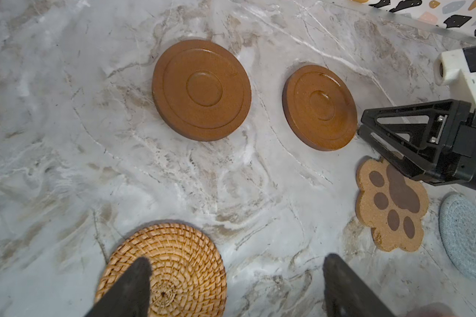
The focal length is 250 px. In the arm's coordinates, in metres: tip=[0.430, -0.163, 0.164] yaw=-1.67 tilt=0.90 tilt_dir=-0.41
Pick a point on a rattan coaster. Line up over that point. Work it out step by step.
Rattan coaster: at (189, 287)
Where the gripper would land: (176, 247)
Offset right in the picture ≈ 0.013 m
Offset up in the picture ≈ -0.030 m
Picture right, in the arm's axes = (cos(yaw), sin(yaw)) = (cos(-1.67), sin(-1.67)) = (-0.099, -0.995)
Picture up, in the arm's axes = (-sin(yaw), cos(yaw)) = (0.995, -0.099)
Move = offset right * picture right + offset up * picture up = 0.013 * (-0.099, -0.995) + (-0.030) * (0.995, -0.099) = (-0.031, -0.010) m
Goal = tip + move = (0.430, -0.163) + (-0.031, -0.010) = (0.399, -0.173) m
Length of the move = sqrt((-0.031)^2 + (-0.010)^2) = 0.033 m
Lined up before moving (within 0.02 m)? 0.033 >= 0.02, so no
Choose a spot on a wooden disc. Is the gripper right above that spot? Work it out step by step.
Wooden disc: at (201, 82)
Where the gripper would land: (176, 247)
Offset right in the picture ≈ 0.013 m
Offset up in the picture ≈ 0.153 m
Picture right, in the arm's axes = (cos(yaw), sin(yaw)) = (cos(-1.67), sin(-1.67)) = (-0.099, -0.995)
Picture up, in the arm's axes = (-sin(yaw), cos(yaw)) = (0.995, -0.099)
Move = offset right * picture right + offset up * picture up = 0.013 * (-0.099, -0.995) + 0.153 * (0.995, -0.099) = (0.151, -0.028) m
Goal = tip + move = (0.430, -0.163) + (0.151, -0.028) = (0.581, -0.191) m
Length of the move = sqrt(0.151^2 + (-0.028)^2) = 0.154 m
Lined up (within 0.02 m)? 0.154 >= 0.02, so no
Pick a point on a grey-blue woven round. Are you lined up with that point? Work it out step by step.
Grey-blue woven round: at (467, 239)
Where the gripper would land: (176, 247)
Offset right in the picture ≈ 0.406 m
Offset up in the picture ≈ 0.001 m
Picture right, in the arm's axes = (cos(yaw), sin(yaw)) = (cos(-1.67), sin(-1.67)) = (-0.099, -0.995)
Picture up, in the arm's axes = (-sin(yaw), cos(yaw)) = (0.995, -0.099)
Move = offset right * picture right + offset up * picture up = 0.406 * (-0.099, -0.995) + 0.001 * (0.995, -0.099) = (-0.039, -0.404) m
Goal = tip + move = (0.430, -0.163) + (-0.039, -0.404) = (0.391, -0.567) m
Length of the move = sqrt((-0.039)^2 + (-0.404)^2) = 0.406 m
Lined up (within 0.02 m)? 0.406 >= 0.02, so no
